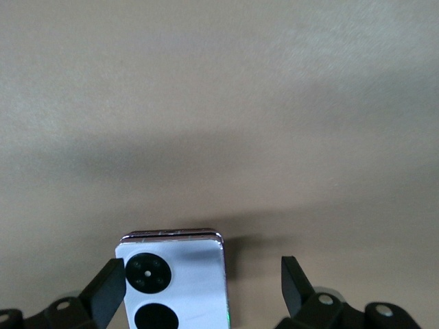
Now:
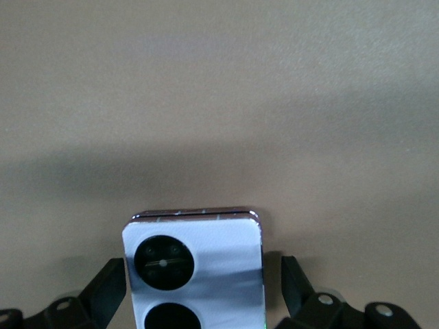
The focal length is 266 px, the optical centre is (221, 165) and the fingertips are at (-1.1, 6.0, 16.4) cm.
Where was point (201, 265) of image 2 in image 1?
[177, 274]
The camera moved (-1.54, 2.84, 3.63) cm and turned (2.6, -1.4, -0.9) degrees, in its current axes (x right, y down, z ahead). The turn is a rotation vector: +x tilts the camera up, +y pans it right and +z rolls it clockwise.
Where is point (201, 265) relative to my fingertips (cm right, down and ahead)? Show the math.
In image 1: (177, 274)
Lens distortion: small
Without the rotation = (177, 274) rotated by (-2.6, 1.4, 0.9) degrees = (181, 287)
Disparity in y = 287 - 265 = 22 px
Pixels from centre = 287 - 165 = 122 px
Depth = (focal length * move down - pixels from centre * move ahead) / disparity = (266 * 2.84 - 122 * 3.63) / 22 = (755.44 - 442.86) / 22 = 312.58 / 22 = 14.2 cm
Right of the camera = (x - centre x) * depth / focal length = (201 - 221) * 14.2 / 266 = -1.1 cm
Down from the camera = (y - centre y) * depth / focal length = (265 - 165) * 14.2 / 266 = 5.3 cm
From the fingertips = (right, down, depth) - fingertips = (-1.1, 5.3, 14.2) - (-1.1, 6.0, 16.4) = (0.0, -0.7, -2.2) cm
Between the fingers? yes
